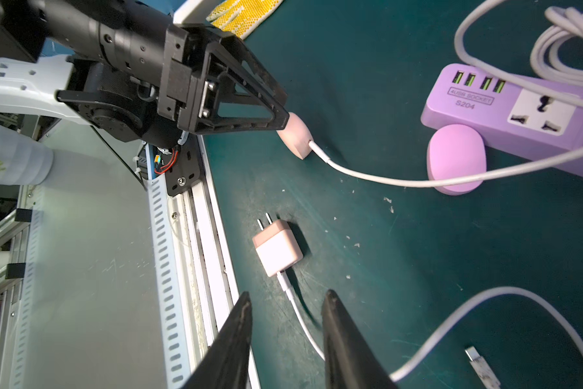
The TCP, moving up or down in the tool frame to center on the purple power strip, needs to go 47 mm up.
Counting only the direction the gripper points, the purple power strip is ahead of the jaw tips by 116 mm.
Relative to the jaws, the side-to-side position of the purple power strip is 198 mm right.
